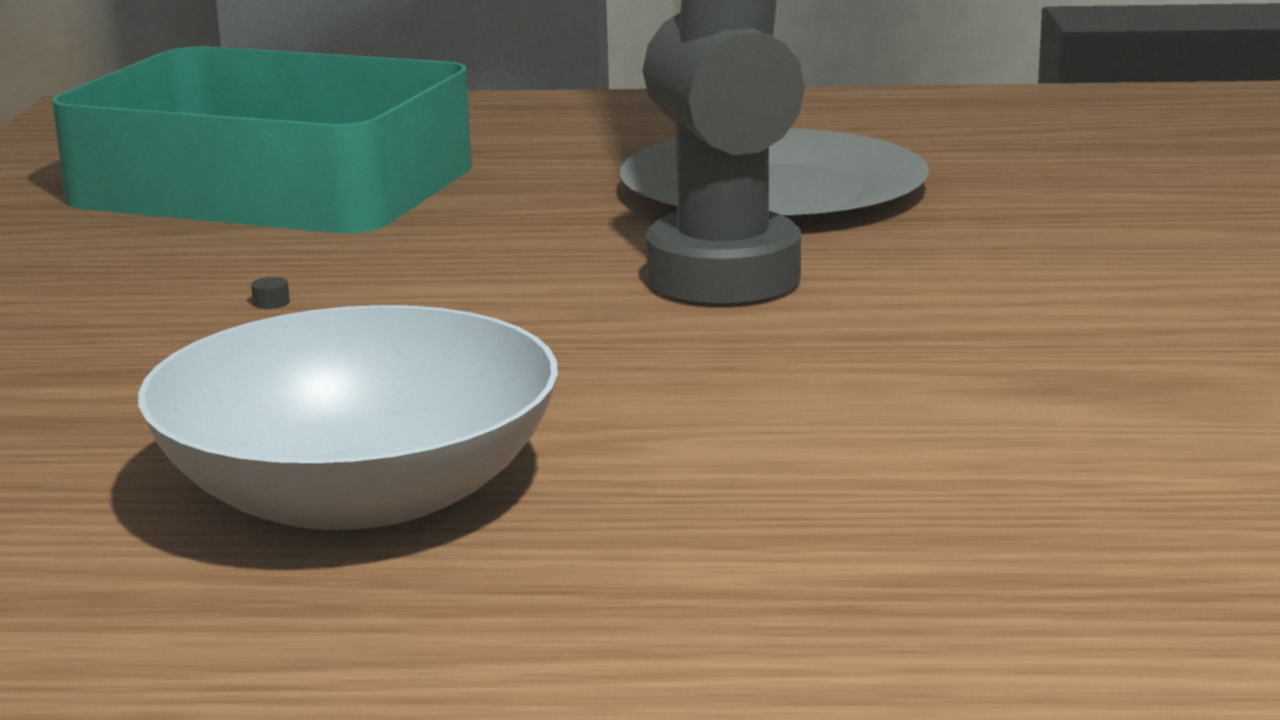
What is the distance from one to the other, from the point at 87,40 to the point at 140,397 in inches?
141.43

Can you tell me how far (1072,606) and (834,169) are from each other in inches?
24.69

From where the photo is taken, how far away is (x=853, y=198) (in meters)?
1.343

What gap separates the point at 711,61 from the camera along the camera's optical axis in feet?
3.648

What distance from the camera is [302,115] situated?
149.5 cm

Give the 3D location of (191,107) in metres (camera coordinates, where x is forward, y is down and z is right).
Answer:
(1.518, -0.190, -0.337)

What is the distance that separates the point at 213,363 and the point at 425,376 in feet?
0.340

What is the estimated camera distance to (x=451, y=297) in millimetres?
1192

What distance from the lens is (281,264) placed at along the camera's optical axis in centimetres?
125.6

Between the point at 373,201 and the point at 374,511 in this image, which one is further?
the point at 373,201

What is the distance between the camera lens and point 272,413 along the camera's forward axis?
0.987 metres

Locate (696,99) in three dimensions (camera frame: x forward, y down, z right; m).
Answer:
(1.117, -0.144, 0.031)

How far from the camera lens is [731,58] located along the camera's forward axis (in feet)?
3.659

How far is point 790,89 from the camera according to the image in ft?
3.721

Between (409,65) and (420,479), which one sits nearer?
(420,479)

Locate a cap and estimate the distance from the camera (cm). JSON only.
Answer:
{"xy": [270, 293], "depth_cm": 117.7}

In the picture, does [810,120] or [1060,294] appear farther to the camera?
[810,120]

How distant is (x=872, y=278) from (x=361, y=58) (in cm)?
45.8
